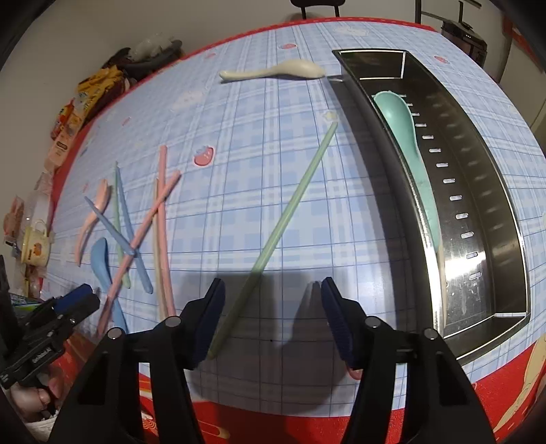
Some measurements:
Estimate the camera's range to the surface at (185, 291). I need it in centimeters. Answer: Its depth is about 15.9 centimeters.
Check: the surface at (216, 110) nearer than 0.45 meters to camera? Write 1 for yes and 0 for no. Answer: 1
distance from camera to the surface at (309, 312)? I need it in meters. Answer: Estimated at 0.130 meters.
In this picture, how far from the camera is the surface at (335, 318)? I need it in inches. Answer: Maybe 3.5 inches.
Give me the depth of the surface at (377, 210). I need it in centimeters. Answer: 13.8 centimeters from the camera.
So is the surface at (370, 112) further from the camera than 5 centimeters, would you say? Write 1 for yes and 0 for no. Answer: 1
